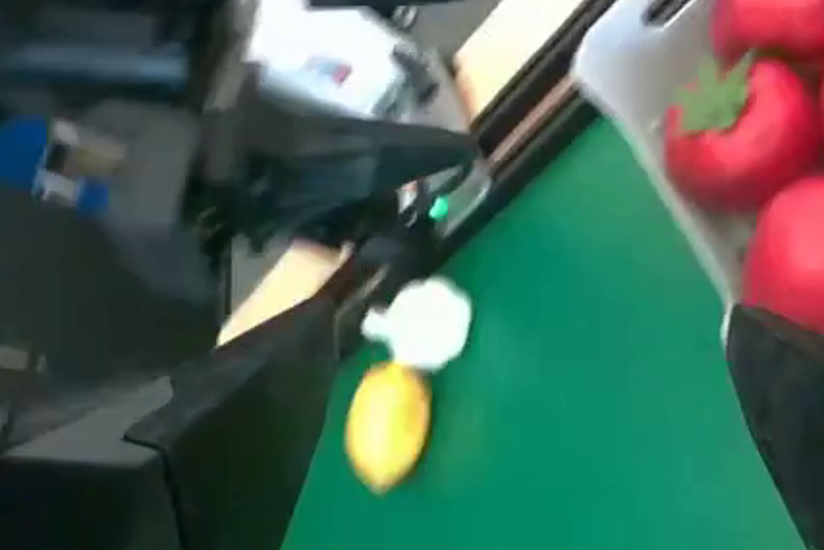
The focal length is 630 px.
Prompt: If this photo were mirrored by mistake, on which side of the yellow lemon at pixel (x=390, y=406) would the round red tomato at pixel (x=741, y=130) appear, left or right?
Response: Left

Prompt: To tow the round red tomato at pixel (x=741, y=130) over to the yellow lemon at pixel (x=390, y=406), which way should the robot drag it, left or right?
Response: Left

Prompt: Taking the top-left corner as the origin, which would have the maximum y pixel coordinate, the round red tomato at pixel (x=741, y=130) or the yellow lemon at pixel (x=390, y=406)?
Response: The yellow lemon

